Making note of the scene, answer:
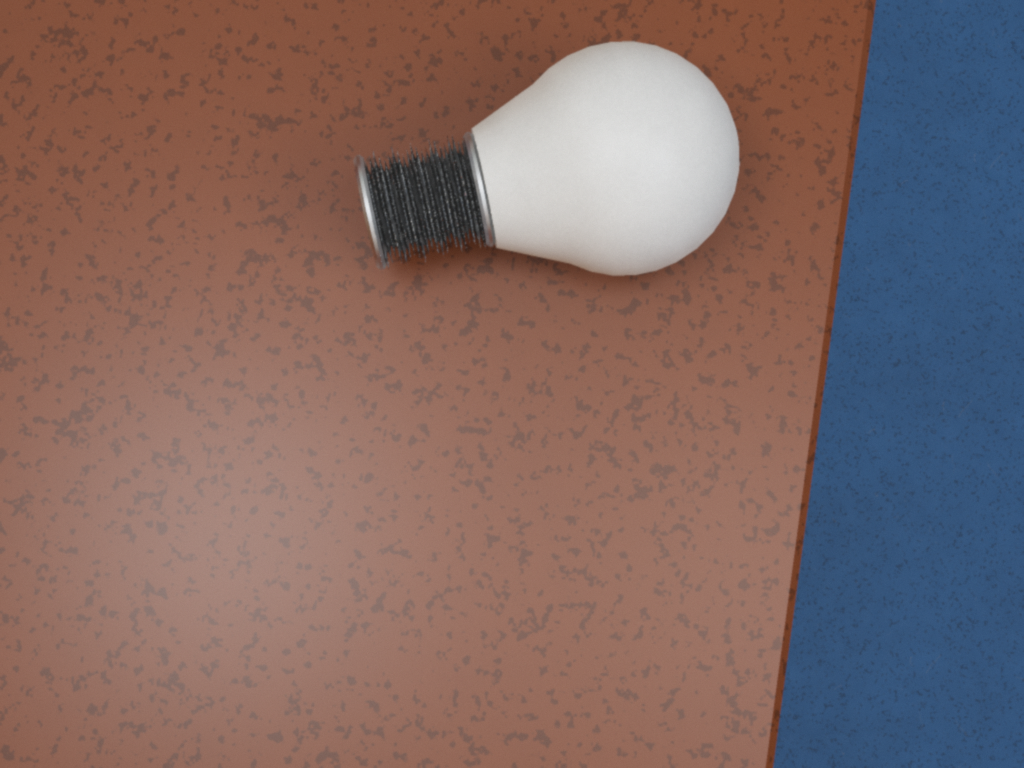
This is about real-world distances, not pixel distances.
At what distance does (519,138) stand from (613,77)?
0.02m

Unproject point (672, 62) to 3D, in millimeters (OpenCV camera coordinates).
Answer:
(33, -67, 382)

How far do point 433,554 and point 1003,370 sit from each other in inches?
36.23

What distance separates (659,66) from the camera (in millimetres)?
379

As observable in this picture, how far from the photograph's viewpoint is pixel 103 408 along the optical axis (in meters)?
0.41

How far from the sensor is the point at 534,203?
37.9 centimetres

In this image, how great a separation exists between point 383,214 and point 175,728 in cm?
12.3

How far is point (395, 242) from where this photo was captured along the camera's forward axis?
1.281 ft

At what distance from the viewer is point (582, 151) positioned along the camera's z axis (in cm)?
37.2

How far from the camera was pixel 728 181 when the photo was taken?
384mm

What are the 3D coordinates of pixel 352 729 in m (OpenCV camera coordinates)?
(-0.035, 0.076, 0.407)

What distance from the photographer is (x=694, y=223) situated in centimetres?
38.2

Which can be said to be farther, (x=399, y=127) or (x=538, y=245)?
(x=399, y=127)

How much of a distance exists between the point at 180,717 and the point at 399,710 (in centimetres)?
4.8

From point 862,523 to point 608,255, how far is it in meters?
0.90

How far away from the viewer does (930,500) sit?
4.098 ft

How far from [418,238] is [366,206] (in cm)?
1.5

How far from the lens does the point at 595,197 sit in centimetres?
37.4

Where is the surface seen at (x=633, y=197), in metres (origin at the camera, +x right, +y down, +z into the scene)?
(0.025, -0.038, 0.373)

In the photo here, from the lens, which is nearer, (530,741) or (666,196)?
(666,196)
